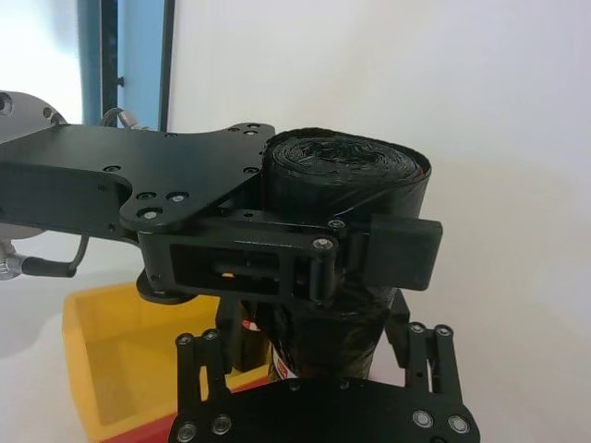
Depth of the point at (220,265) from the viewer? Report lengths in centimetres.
approximately 9.3 cm
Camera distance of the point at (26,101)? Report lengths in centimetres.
approximately 14.0 cm
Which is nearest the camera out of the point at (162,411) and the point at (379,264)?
the point at (379,264)
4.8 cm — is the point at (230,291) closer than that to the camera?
nope
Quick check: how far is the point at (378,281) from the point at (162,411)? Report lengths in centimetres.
approximately 25.8 cm
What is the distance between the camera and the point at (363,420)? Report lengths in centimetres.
approximately 9.9 cm
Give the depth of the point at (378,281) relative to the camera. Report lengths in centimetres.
approximately 11.1 cm
